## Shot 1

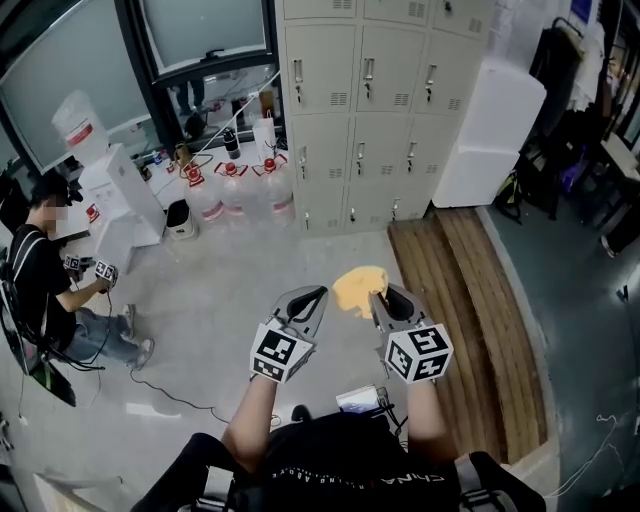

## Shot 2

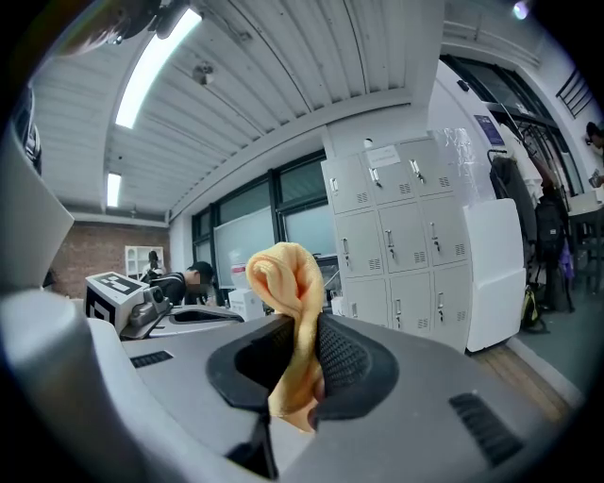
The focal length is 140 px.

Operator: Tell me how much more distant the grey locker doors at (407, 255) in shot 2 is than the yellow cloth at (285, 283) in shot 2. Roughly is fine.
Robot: Approx. 0.7 meters
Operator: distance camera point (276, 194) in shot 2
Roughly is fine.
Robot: Approx. 2.2 meters
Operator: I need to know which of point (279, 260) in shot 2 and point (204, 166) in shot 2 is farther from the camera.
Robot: Point (204, 166) in shot 2
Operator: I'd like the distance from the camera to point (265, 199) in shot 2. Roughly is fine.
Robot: Approx. 2.4 meters
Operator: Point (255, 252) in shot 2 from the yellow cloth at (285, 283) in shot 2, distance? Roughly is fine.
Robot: Approx. 2.4 meters
